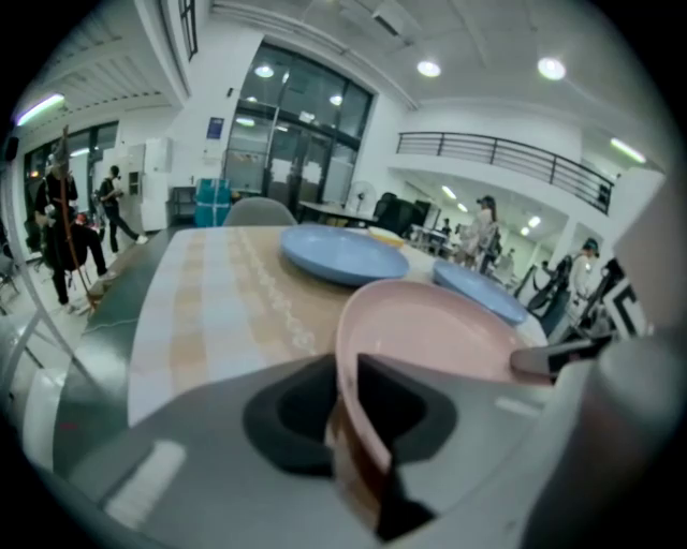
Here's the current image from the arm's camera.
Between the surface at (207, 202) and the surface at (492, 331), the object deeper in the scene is the surface at (207, 202).
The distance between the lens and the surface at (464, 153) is 3.06 meters.
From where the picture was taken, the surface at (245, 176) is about 2.90 meters away.
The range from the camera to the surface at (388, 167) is 4.75 meters.
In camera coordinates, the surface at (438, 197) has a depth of 5.88 meters.
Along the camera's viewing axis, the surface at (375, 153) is 4.24 meters out.
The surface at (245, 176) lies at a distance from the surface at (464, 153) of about 5.42 meters.
